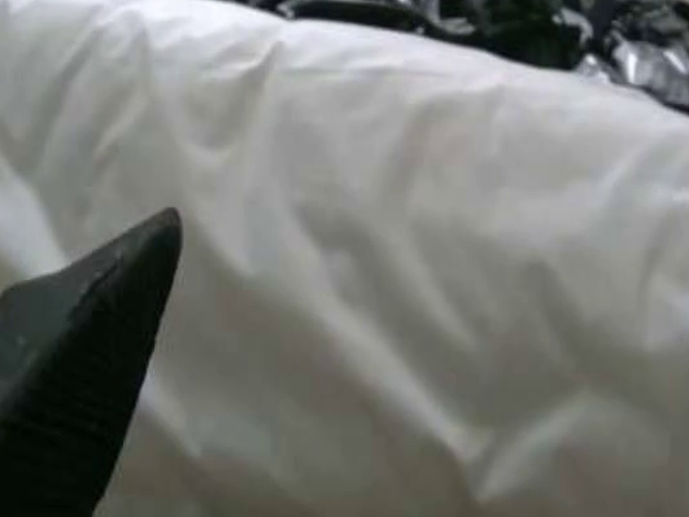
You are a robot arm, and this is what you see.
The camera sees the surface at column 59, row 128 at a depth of 40.8 centimetres.
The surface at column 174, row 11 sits 41.6 centimetres from the camera.
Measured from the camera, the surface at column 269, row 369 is 37.3 centimetres away.
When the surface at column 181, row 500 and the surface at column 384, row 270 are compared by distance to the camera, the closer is the surface at column 384, row 270.
